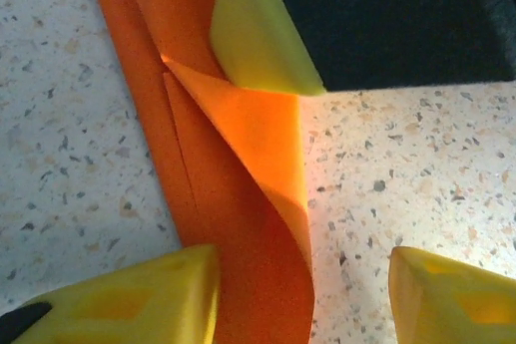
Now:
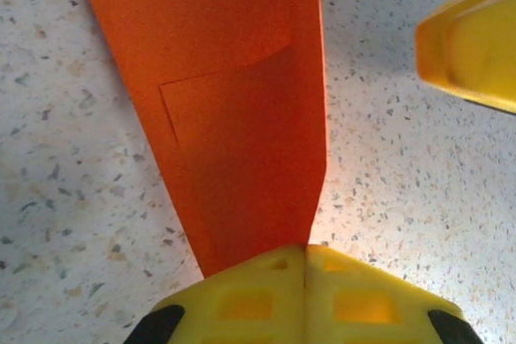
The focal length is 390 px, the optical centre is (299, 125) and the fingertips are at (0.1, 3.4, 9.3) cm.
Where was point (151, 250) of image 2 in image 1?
[162, 205]
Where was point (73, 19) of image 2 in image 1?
[65, 2]
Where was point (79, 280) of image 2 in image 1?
[96, 236]
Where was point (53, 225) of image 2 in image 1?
[68, 190]
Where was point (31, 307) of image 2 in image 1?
[58, 261]
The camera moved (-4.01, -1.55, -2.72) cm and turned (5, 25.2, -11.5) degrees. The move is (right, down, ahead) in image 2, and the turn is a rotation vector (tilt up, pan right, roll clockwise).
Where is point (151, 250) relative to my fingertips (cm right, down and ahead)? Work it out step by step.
Match in image 1: (162, 205)
Lens distortion: small
Without the rotation = (162, 205) rotated by (-5, -25.2, 11.5) degrees = (-116, 214)
Shift in x = -116 − 151 = -267 px
Pixels from centre = -116 − 299 = -415 px
Depth = (focal length × move right − pixels from centre × move ahead) / shift = (390 × (-4.01) − (-415) × (-2.72)) / (-267) = (-1563.9 − 1128.8) / (-267) = -2692.7 / (-267) = 10.1 cm
Right of the camera = (x − centre x) × depth / focal length = (151 − 299) × 10.1 / 390 = -3.8 cm
Down from the camera = (y − centre y) × depth / focal length = (250 − 125) × 10.1 / 390 = 3.2 cm
From the fingertips = (right, down, depth) − fingertips = (-3.8, 3.2, 10.1) − (0.1, 3.4, 9.3) = (-3.9, -0.2, 0.8) cm
Between the fingers? maybe
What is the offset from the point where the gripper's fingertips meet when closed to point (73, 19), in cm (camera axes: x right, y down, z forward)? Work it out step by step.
Match in image 1: (65, 2)
Lens distortion: small
Without the rotation = (65, 2) rotated by (-5, -25.2, 11.5) degrees = (-211, -97)
Shift in x = -211 − 73 = -284 px
Pixels from centre = -211 − 299 = -510 px
Depth = (focal length × move right − pixels from centre × move ahead) / shift = (390 × (-4.01) − (-510) × (-2.72)) / (-284) = (-1563.9 − 1387.2) / (-284) = -2951.1 / (-284) = 10.4 cm
Right of the camera = (x − centre x) × depth / focal length = (73 − 299) × 10.4 / 390 = -6.0 cm
Down from the camera = (y − centre y) × depth / focal length = (19 − 125) × 10.4 / 390 = -2.8 cm
From the fingertips = (right, down, depth) − fingertips = (-6.0, -2.8, 10.4) − (0.1, 3.4, 9.3) = (-6.1, -6.2, 1.1) cm
Between the fingers? no
